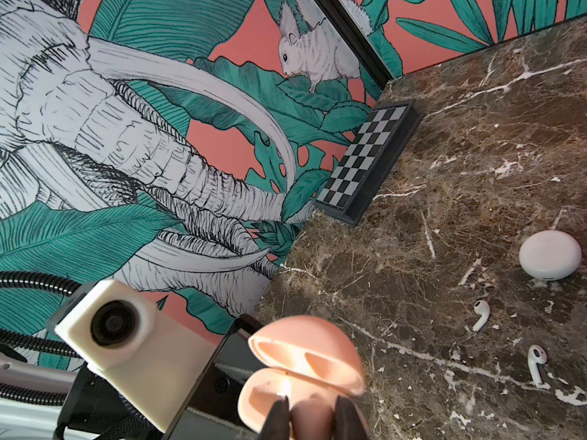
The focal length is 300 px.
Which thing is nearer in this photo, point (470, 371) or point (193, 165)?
point (470, 371)

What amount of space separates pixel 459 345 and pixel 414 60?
24.66 inches

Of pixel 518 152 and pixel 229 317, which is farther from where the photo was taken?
pixel 229 317

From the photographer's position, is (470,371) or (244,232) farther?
(244,232)

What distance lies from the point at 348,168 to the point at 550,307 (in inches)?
16.41

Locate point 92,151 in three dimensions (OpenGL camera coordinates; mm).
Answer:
(-365, 114, -577)

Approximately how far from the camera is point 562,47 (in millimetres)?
423

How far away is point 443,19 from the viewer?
596 mm

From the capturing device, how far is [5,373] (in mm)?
307

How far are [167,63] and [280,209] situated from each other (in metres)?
0.360

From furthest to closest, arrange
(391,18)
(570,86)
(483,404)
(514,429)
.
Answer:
1. (391,18)
2. (570,86)
3. (483,404)
4. (514,429)

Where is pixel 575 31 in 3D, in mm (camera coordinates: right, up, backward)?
(397, 248, -419)

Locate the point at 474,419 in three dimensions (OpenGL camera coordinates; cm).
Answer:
(17.7, -18.2, -27.0)

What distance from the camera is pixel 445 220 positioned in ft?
1.379

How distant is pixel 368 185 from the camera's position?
0.568 meters

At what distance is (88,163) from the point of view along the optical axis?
0.576 m

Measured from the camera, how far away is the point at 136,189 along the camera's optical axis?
0.615 metres

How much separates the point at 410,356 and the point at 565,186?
252mm

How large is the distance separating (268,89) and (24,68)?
16.51 inches

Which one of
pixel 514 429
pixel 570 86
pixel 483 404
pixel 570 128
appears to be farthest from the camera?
pixel 570 86

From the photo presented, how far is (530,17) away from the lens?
49.8 centimetres

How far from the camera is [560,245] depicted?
278mm

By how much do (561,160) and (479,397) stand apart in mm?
270
